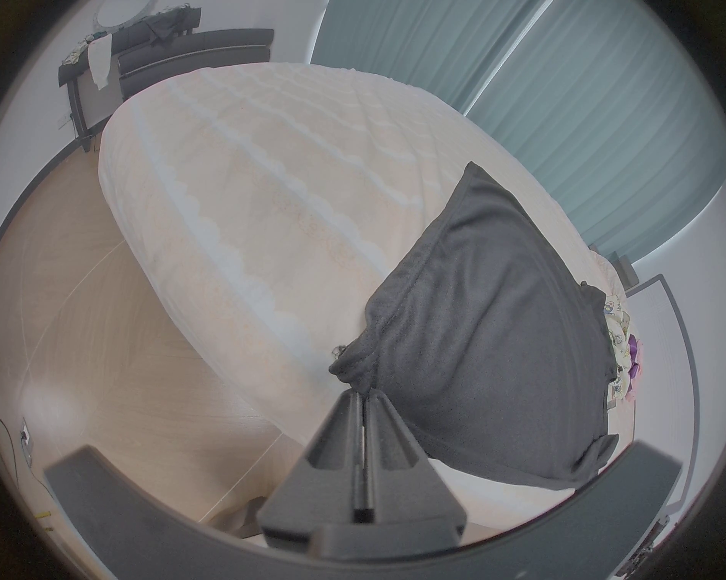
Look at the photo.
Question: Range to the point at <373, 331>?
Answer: 111 mm.

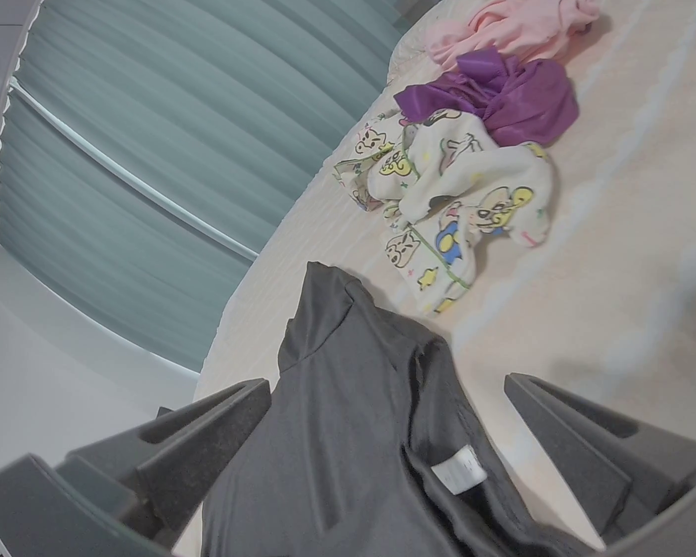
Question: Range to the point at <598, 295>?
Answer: 95 mm.

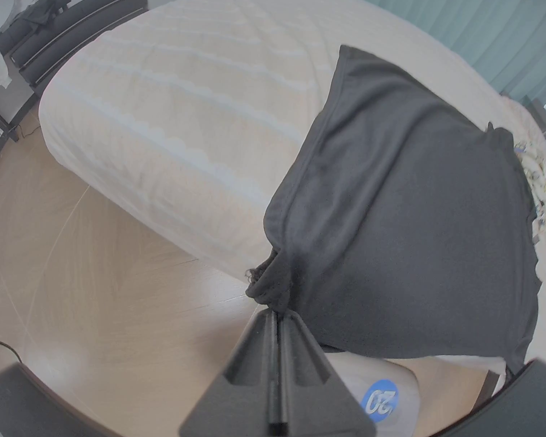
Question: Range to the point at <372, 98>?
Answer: 209 mm.

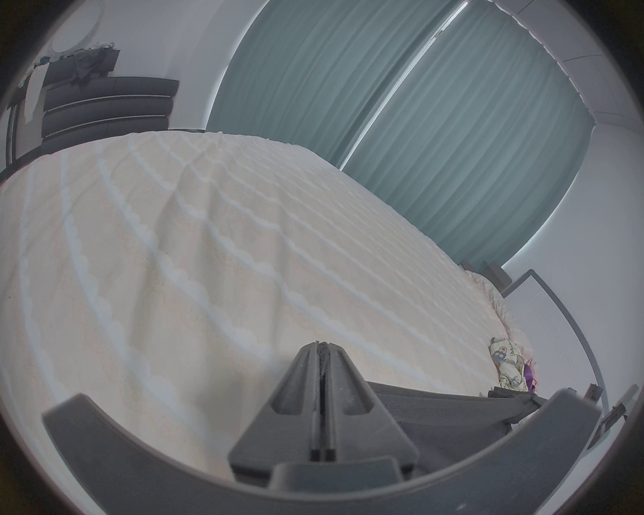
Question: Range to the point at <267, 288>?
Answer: 183 mm.

